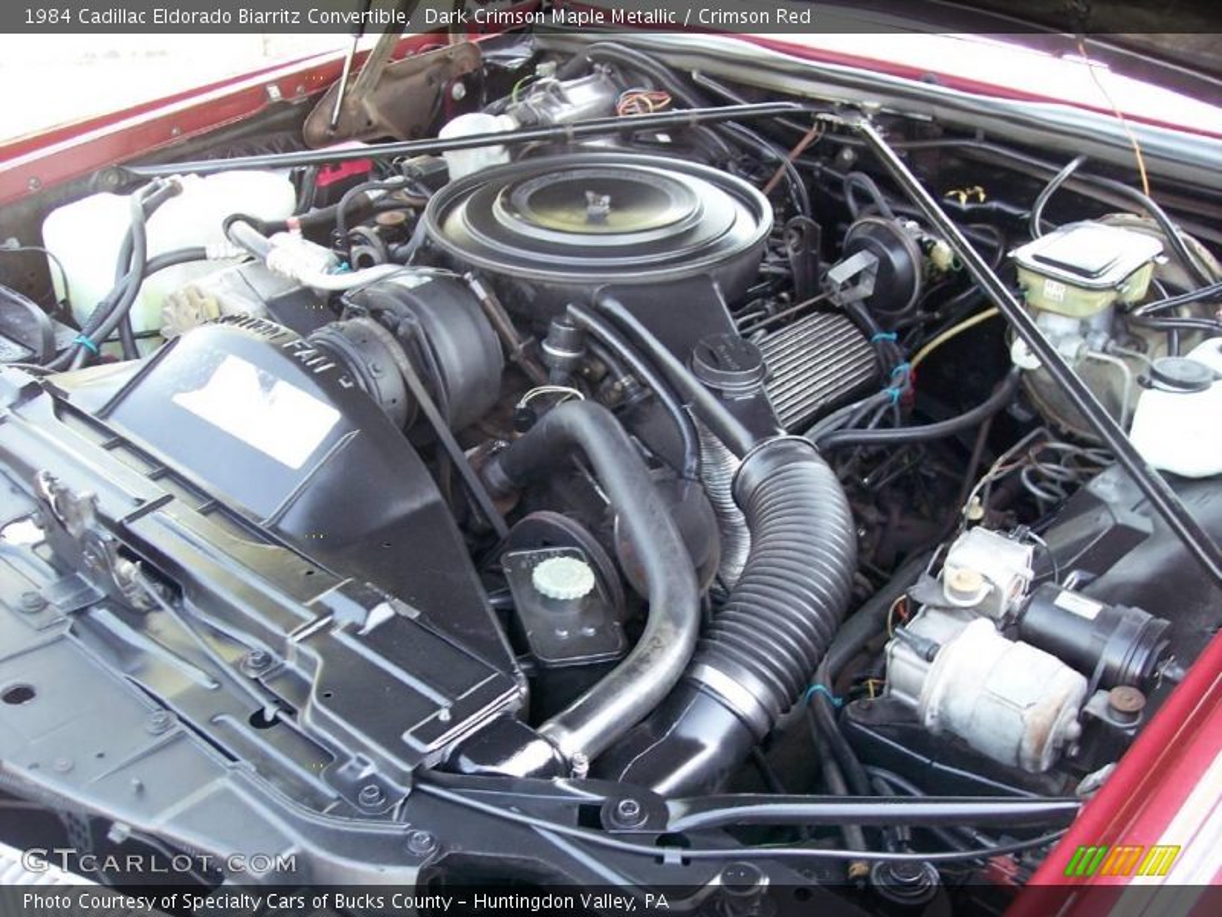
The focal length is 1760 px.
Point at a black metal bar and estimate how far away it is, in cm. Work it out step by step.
Position in the image: (486, 139)
Endpoints: (132, 170), (810, 109)
Size in pixels = √((810 − 132)² + (170 − 109)²) = 681 px
Real size ≈ 84.1 cm
Distance = focal length × real size / size in pixels = 1760 × 84.1 / 681 = 217.4 cm
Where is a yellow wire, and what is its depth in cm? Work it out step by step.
Position in the image: (1118, 118)
Endpoints: (1079, 38), (1149, 194)
Size in pixels = √((1149 − 1079)² + (194 − 38)²) = 171 px
Real size ≈ 19.5 cm
Distance = focal length × real size / size in pixels = 1760 × 19.5 / 171 = 200.7 cm
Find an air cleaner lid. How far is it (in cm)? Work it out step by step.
Position in the image: (599, 219)
Endpoints: (425, 219), (770, 216)
Size in pixels = √((770 − 425)² + (219 − 216)²) = 345 px
Real size ≈ 38.5 cm
Distance = focal length × real size / size in pixels = 1760 × 38.5 / 345 = 196.4 cm
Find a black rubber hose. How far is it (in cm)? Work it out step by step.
Position in the image: (653, 555)
Endpoints: (585, 402), (640, 717)
Size in pixels = √((640 − 585)² + (717 − 402)²) = 320 px
Real size ≈ 29.2 cm
Distance = focal length × real size / size in pixels = 1760 × 29.2 / 320 = 160.6 cm
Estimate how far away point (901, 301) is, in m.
2.073
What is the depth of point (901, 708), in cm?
159.4
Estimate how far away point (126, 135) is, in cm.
221.6
